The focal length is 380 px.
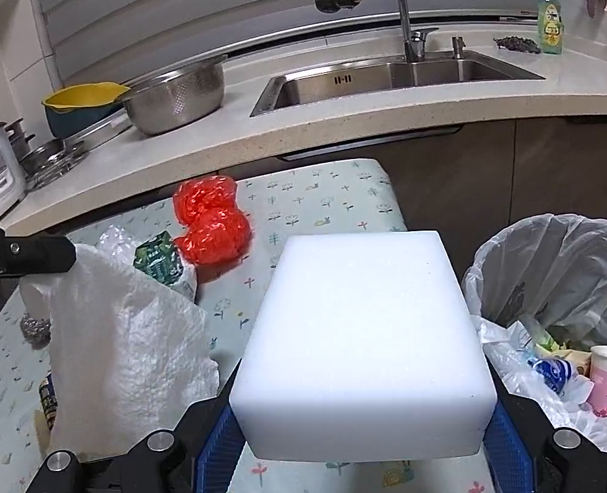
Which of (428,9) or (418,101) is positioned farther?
(428,9)

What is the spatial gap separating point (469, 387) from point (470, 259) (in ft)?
2.268

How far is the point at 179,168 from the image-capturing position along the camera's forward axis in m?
0.584

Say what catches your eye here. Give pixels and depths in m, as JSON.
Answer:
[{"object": "white plastic bag", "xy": [130, 349], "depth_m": 0.200}, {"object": "white foam block", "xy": [362, 341], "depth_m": 0.102}, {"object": "lined bin", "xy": [594, 287], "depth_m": 0.337}]

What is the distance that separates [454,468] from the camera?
0.178m

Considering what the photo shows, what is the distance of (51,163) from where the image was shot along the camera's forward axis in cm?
83.1

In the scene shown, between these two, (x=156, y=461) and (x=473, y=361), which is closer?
(x=156, y=461)

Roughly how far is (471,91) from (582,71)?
39.3 centimetres

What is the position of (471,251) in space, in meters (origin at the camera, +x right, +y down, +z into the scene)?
(0.329, 0.008, 0.697)

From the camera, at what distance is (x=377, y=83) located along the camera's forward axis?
3.111ft

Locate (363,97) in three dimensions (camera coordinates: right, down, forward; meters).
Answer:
(0.095, -0.253, 0.602)

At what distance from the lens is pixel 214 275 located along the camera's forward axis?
39.6cm

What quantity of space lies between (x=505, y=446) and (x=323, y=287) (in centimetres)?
7.8

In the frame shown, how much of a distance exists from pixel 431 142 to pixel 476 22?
0.725 m

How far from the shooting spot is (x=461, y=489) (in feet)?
0.547

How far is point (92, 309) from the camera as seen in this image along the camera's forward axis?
0.184 meters

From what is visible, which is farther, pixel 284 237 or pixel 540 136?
pixel 540 136

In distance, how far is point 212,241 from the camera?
0.375 meters
